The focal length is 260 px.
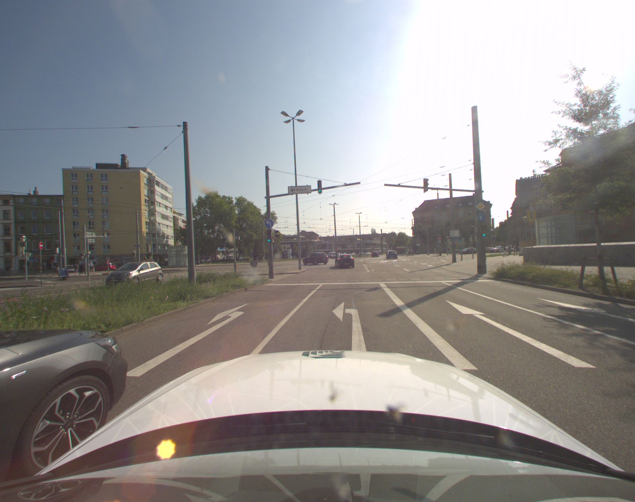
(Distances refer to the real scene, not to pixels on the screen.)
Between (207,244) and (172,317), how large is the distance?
64509 millimetres

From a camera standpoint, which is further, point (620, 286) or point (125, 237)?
point (125, 237)

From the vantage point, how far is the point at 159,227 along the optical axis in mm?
68131

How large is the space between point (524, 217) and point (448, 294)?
22894mm

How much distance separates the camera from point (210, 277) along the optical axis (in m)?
12.9

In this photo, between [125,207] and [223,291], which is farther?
[125,207]

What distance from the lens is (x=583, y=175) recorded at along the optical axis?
356 inches

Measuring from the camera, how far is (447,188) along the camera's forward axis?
16968mm

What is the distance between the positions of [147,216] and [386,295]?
2852 inches

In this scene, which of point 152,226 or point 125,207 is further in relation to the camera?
point 152,226

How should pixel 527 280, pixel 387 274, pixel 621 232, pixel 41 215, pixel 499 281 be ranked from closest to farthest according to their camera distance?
pixel 527 280 → pixel 499 281 → pixel 387 274 → pixel 621 232 → pixel 41 215

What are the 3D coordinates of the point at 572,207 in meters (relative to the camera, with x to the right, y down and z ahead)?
(8.79, -1.49, 8.92)

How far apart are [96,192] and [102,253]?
1367 cm

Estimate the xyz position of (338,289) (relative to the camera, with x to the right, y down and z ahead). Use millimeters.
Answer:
(884, 1616, 10942)

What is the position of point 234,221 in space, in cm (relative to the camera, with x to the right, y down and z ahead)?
(-2279, -793, 7168)

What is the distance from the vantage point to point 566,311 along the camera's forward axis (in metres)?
6.23

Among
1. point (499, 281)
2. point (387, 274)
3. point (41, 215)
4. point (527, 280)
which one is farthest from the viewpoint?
point (41, 215)

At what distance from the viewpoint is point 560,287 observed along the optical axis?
375 inches

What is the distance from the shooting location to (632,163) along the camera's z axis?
8.00m

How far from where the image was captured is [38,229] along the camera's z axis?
190 ft

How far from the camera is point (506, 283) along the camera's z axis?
12.0m

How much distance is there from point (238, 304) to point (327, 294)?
10.9ft

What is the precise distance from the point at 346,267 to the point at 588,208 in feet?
67.1
